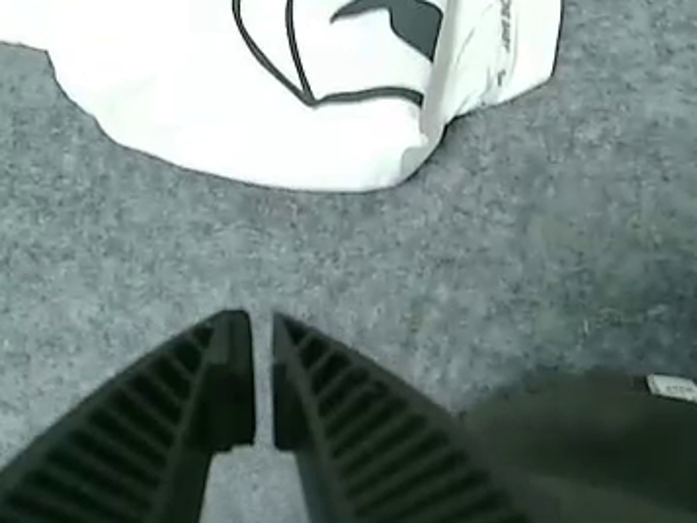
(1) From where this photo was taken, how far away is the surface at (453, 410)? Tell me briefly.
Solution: 28.5 cm or so.
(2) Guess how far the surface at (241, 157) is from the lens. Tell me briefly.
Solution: That's 29.7 cm.
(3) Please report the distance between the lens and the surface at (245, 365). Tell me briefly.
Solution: Somewhere near 12.4 cm.
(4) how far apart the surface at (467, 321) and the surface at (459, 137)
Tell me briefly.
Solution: roughly 6.3 cm
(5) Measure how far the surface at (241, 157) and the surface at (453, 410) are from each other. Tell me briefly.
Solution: ~10.9 cm
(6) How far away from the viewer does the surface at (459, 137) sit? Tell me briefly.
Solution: That's 30.4 cm.
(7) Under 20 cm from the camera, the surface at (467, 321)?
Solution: no
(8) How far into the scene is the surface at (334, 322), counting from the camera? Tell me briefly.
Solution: 29.4 cm.
